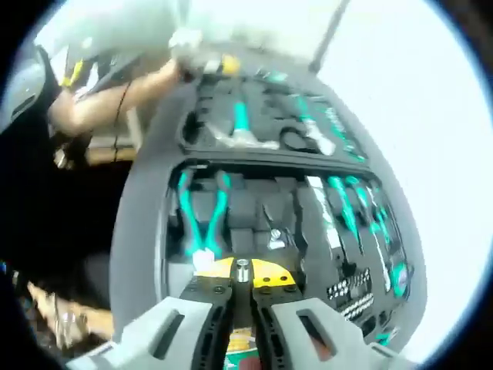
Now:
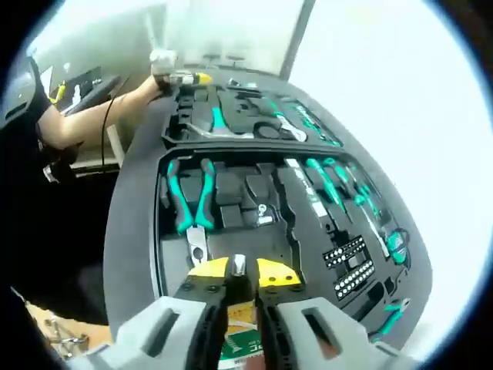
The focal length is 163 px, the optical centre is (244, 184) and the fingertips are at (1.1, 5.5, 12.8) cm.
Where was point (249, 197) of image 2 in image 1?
[264, 218]
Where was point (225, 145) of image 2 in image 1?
[244, 156]
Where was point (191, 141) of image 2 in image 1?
[207, 149]
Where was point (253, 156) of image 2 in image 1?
[274, 170]
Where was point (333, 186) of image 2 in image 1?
[352, 211]
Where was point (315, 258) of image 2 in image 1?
[319, 289]
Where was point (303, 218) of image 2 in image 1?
[315, 246]
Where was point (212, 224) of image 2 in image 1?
[221, 250]
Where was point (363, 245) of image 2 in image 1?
[367, 278]
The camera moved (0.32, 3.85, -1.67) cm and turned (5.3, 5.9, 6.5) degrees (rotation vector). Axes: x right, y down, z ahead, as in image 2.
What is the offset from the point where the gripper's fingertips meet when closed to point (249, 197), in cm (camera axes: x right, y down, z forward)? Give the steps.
In image 1: (264, 218)
Lens distortion: small
Without the rotation = (264, 218) rotated by (-5.3, -5.9, -6.5) degrees = (252, 232)
Shift in y = 232 − 197 = 35 px
Pixels from centre = 232 − 184 = 48 px
Depth = (focal length × move down − pixels from centre × move ahead) ÷ shift = (163 × 3.85 − 48 × (-1.67)) ÷ 35 = (627.55 − (-80.16)) ÷ 35 = 707.71 ÷ 35 = 20.2 cm
Right of the camera = (x − centre x) × depth ÷ focal length = (249 − 244) × 20.2 ÷ 163 = 0.6 cm
Down from the camera = (y − centre y) × depth ÷ focal length = (197 − 184) × 20.2 ÷ 163 = 1.6 cm
From the fingertips = (right, down, depth) − fingertips = (0.6, 1.6, 20.2) − (1.1, 5.5, 12.8) = (-0.5, -3.9, 7.4) cm
Between the fingers? no
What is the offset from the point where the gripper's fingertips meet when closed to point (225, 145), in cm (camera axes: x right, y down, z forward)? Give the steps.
In image 1: (244, 156)
Lens distortion: small
Without the rotation = (244, 156) rotated by (-5.3, -5.9, -6.5) degrees = (225, 172)
Shift in y = 172 − 145 = 27 px
Pixels from centre = 172 − 184 = -12 px
Depth = (focal length × move down − pixels from centre × move ahead) ÷ shift = (163 × 3.85 − (-12) × (-1.67)) ÷ 27 = (627.55 − 20.04) ÷ 27 = 607.51 ÷ 27 = 22.5 cm
Right of the camera ≈ -2.8 cm
Down from the camera ≈ -5.5 cm
From the fingertips = (right, down, depth) − fingertips = (-2.8, -5.5, 22.5) − (1.1, 5.5, 12.8) = (-3.9, -11.0, 9.7) cm
Between the fingers? no
